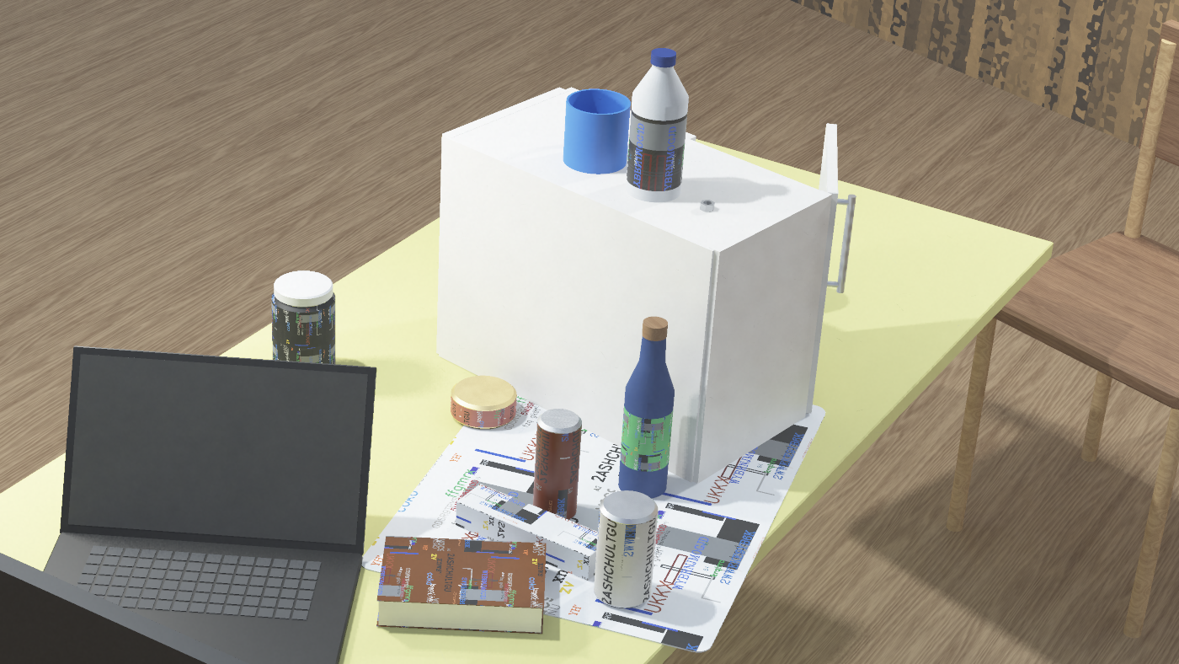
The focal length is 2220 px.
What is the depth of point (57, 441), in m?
3.942
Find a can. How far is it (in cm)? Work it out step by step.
Pixel: (626, 548)
Endpoints: (620, 608), (630, 490)
Span in pixels = √((630 − 620)² + (608 − 490)²) = 118 px
Real span ≈ 13.5 cm
Distance from the camera = focal length × real span / span in pixels = 2220 × 13.5 / 118 = 254.0 cm
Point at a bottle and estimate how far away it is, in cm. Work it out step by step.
Pixel: (648, 415)
Endpoints: (624, 405), (673, 409)
Span in pixels = √((673 − 624)² + (409 − 405)²) = 49 px
Real span ≈ 6.0 cm
Distance from the camera = focal length × real span / span in pixels = 2220 × 6.0 / 49 = 271.8 cm
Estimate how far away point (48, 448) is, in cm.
392.1
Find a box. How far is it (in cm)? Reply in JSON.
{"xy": [529, 527], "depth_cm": 259.4}
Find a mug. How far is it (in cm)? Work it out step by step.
Pixel: (596, 131)
Endpoints: (564, 129), (627, 133)
Span in pixels = √((627 − 564)² + (133 − 129)²) = 63 px
Real span ≈ 7.9 cm
Distance from the camera = focal length × real span / span in pixels = 2220 × 7.9 / 63 = 278.4 cm
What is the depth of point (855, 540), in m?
3.811
